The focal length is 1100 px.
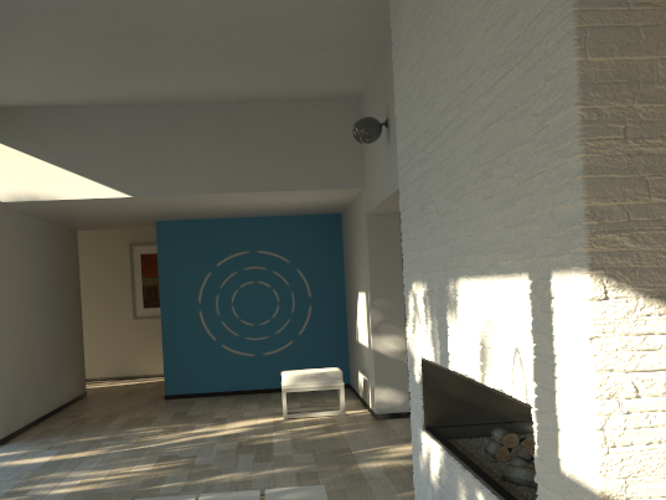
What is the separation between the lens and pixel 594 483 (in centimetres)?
270

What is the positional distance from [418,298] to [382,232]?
4659 mm

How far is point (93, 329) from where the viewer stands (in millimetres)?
17442

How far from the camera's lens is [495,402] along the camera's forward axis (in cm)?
593

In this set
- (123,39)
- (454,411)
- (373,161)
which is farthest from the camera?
(373,161)

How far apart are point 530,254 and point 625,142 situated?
2.07ft

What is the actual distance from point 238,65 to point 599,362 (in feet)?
21.2

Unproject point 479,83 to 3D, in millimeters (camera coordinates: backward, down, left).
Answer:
(-3952, -596, -527)

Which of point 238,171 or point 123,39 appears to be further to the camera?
point 238,171

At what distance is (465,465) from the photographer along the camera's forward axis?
465 cm

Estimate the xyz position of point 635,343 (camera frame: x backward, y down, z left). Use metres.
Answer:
(-2.71, 0.23, -0.76)

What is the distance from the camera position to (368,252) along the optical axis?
1042 centimetres

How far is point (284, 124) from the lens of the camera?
10.4 meters

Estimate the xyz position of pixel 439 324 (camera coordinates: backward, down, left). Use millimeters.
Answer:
(-5155, 351, -503)

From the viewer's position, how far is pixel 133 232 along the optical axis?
17538 mm

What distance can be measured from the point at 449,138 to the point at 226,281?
9361mm

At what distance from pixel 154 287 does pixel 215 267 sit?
4.00 meters

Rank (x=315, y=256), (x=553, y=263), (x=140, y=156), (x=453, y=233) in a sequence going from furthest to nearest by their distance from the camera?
(x=315, y=256)
(x=140, y=156)
(x=453, y=233)
(x=553, y=263)

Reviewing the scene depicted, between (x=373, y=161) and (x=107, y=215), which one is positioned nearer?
(x=373, y=161)

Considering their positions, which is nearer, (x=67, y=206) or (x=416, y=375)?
(x=416, y=375)

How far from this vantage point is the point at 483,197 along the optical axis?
397 cm

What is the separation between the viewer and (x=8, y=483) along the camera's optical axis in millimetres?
7992

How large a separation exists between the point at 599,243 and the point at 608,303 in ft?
0.50
